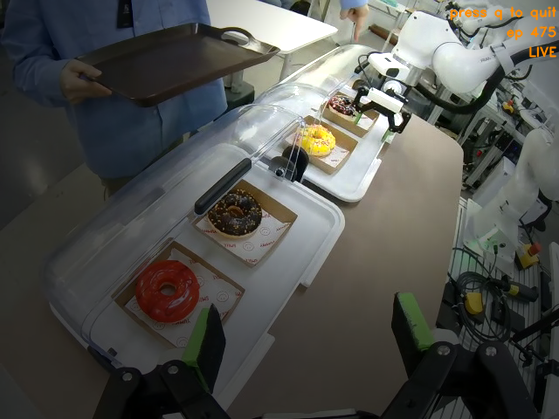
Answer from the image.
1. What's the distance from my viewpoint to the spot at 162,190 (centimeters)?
33.7 cm
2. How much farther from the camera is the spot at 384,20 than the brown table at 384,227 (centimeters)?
382.2 cm
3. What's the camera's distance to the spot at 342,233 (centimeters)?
58.7 cm
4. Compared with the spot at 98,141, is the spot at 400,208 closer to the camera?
no
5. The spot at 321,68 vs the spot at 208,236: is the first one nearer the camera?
no
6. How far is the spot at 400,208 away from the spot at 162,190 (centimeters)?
51.6 cm
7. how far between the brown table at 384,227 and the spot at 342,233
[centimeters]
10.1 cm
